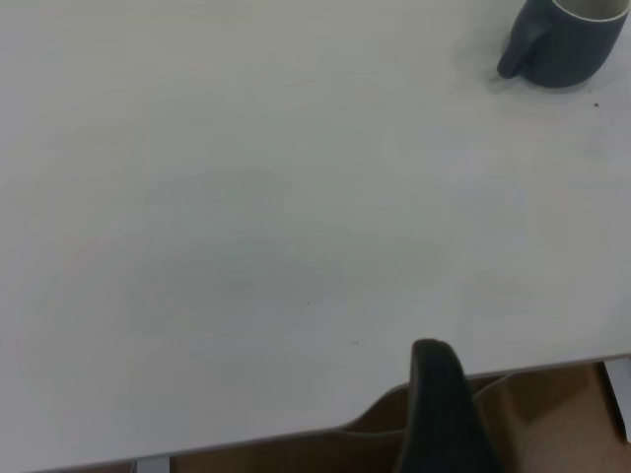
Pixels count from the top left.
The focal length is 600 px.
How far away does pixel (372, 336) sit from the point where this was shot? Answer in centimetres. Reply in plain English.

From the viewpoint of this photo, pixel (372, 336) is 49.4 centimetres away.

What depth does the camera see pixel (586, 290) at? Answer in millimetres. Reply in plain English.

From where the picture was taken, pixel (586, 290) is about 523 millimetres away.

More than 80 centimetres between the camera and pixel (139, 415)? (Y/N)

N

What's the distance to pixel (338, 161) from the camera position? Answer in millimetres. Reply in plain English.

Pixel (338, 161) is at a depth of 564 millimetres.

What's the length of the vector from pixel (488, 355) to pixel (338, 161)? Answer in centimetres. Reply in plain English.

Straight-line distance, pixel (488, 355) to pixel (338, 161): 21.8 centimetres.

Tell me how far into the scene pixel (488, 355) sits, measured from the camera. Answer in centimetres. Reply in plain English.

From the lens, pixel (488, 355) is about 49.3 centimetres away.

